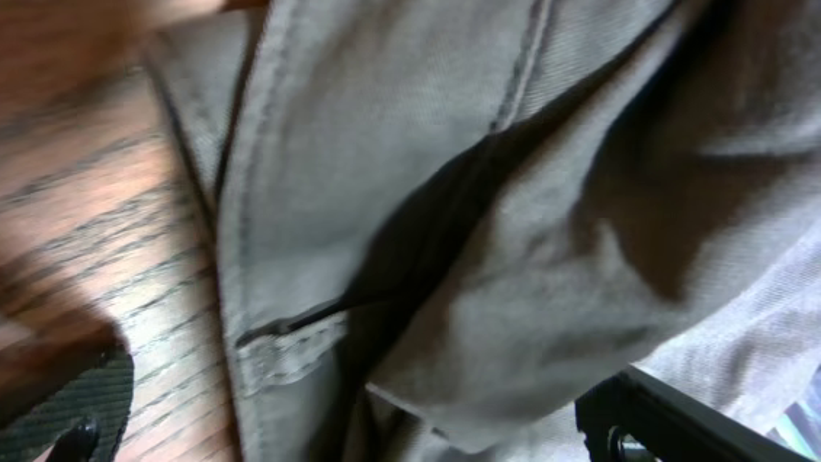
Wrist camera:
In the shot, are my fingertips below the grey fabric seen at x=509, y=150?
Yes
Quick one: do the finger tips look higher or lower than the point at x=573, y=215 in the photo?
Lower
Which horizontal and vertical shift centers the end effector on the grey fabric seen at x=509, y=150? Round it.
Right 3 cm, then up 4 cm
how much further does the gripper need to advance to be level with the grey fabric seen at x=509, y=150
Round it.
~2 cm
